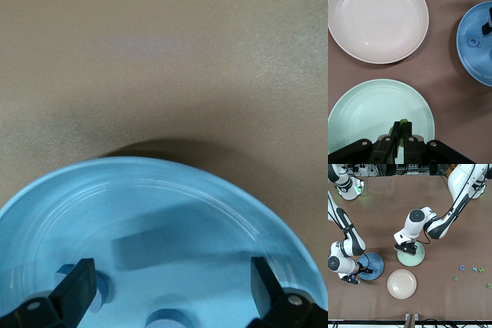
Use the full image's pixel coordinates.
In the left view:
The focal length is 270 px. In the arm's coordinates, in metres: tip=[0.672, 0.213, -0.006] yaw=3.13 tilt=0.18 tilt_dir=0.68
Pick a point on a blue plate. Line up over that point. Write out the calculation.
Blue plate: at (177, 198)
Where the gripper would land: (174, 261)
Gap right in the picture ≈ 0.004 m
Gap up in the picture ≈ 0.045 m
Picture right, in the arm's axes = (cos(yaw), sin(yaw)) = (cos(3.13), sin(3.13)) = (-1.000, 0.012)
Picture up, in the arm's axes = (-sin(yaw), cos(yaw)) = (-0.012, -1.000)
Move = gap right · picture right + gap up · picture up = 0.004 · (-1.000, 0.012) + 0.045 · (-0.012, -1.000) = (-0.005, -0.045) m
New position = tip + move = (0.672, 0.213) + (-0.005, -0.045) = (0.667, 0.168) m
Length of the move = √((-0.005)² + (-0.045)²) = 0.045 m
Lined up to begin with (within 0.02 m)? 0.045 ≥ 0.02, so no
